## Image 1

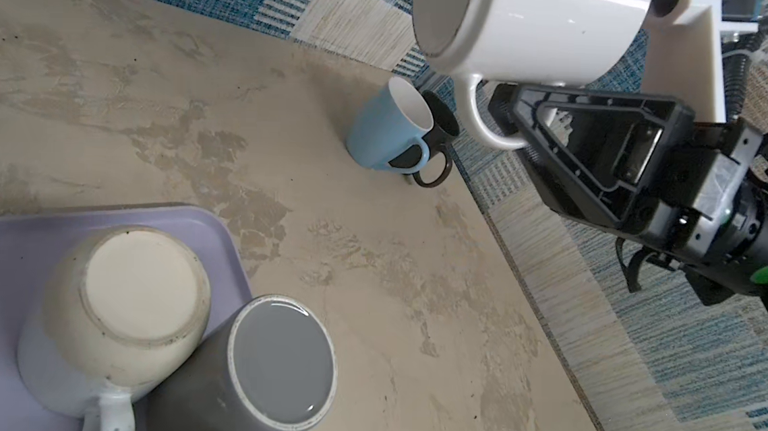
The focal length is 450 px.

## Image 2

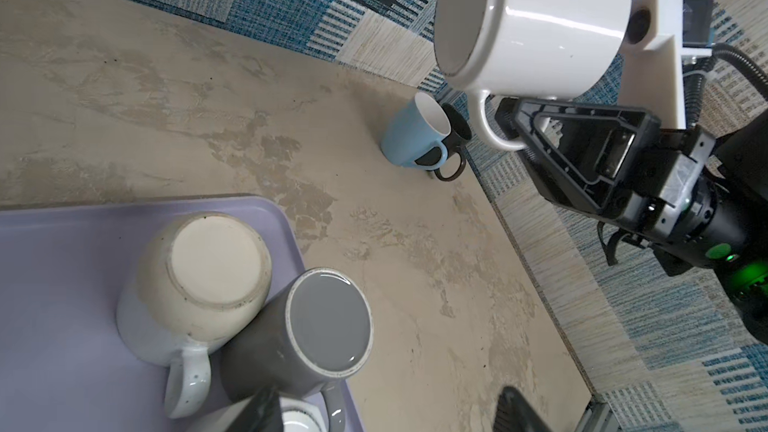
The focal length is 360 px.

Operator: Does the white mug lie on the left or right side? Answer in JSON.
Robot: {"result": "left"}
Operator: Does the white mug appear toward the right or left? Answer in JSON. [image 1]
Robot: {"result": "left"}
